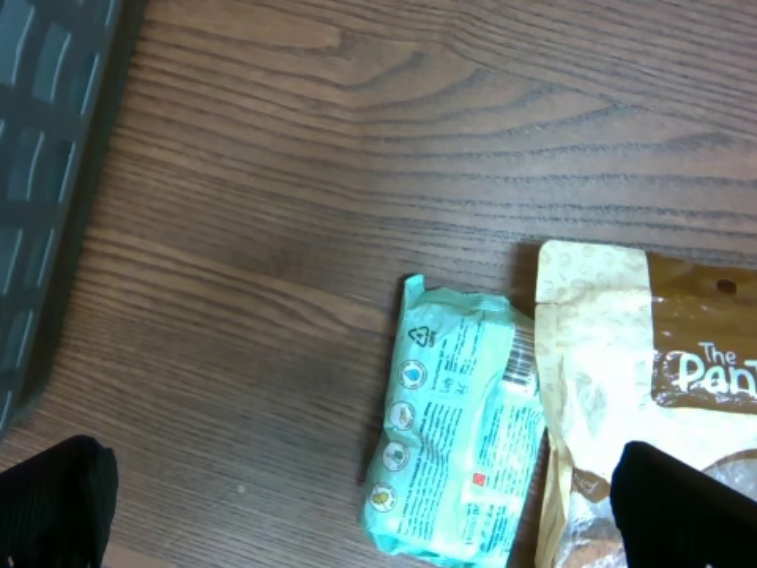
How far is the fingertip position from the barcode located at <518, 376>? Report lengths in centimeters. 15 centimeters
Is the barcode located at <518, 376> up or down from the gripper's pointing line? down
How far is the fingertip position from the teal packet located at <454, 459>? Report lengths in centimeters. 14 centimeters
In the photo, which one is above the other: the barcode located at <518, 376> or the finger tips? the barcode located at <518, 376>
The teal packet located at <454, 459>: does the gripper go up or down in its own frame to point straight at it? down
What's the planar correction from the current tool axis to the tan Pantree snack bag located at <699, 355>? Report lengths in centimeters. right: 13 centimeters, down: 4 centimeters
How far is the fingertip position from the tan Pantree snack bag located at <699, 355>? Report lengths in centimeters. 16 centimeters
